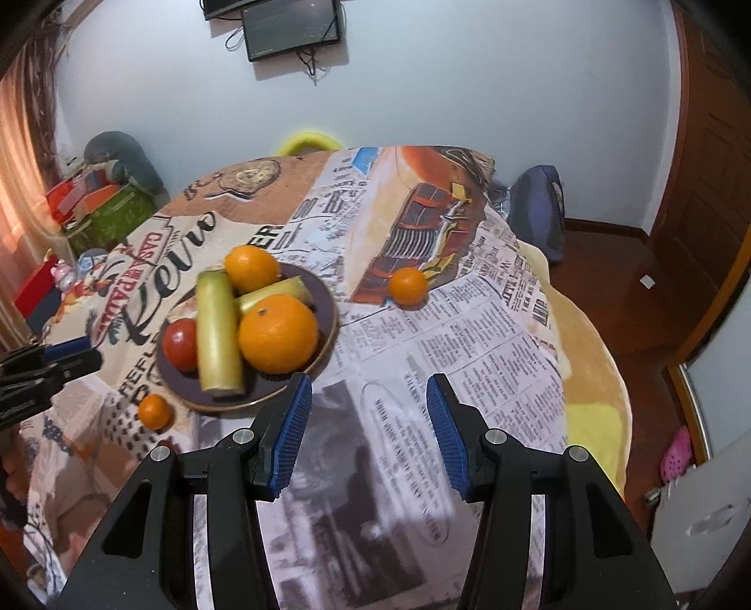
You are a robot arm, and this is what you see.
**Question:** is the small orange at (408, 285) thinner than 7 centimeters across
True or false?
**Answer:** true

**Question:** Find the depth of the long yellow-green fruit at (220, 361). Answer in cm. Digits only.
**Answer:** 19.9

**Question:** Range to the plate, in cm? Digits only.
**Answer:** 22.3

